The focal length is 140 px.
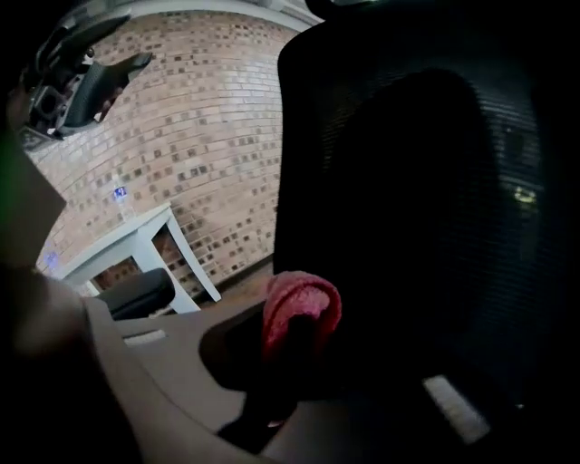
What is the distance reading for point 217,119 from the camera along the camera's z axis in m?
0.662

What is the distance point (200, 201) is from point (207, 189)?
8.6 cm

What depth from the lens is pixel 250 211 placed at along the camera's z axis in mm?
974

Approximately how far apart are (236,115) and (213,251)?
0.942m

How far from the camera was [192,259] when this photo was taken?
0.746m

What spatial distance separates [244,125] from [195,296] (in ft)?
4.135

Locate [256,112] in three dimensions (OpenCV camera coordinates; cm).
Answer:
(-24.1, -83.2, 79.5)

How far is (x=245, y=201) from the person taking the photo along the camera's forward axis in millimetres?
929

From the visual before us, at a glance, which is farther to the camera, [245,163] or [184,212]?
[245,163]

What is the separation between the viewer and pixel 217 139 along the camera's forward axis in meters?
0.709

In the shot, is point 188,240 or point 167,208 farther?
point 188,240

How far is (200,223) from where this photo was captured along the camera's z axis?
0.779m

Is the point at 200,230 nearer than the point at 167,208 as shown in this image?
No

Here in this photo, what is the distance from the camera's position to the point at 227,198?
2.798 ft

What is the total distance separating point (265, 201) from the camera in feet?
3.377

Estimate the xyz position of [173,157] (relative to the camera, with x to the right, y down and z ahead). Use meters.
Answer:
(-0.667, -0.408, 0.586)

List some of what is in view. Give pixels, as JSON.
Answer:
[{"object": "red cloth", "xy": [301, 311]}]

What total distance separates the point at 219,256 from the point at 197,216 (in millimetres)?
320
